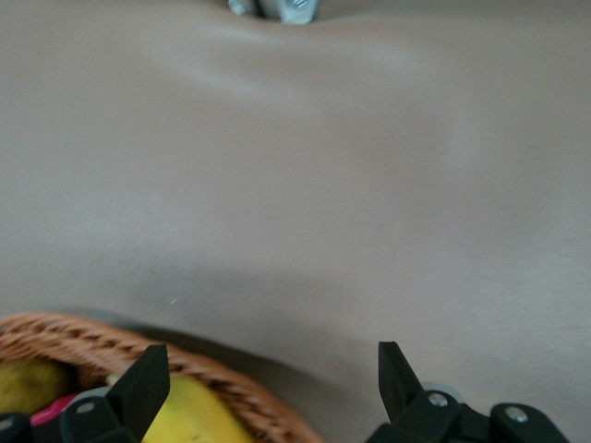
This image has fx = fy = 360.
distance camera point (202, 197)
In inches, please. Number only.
11.6
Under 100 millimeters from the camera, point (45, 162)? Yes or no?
No
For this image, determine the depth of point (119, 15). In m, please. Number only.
0.352
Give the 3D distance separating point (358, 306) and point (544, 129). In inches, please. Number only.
7.2
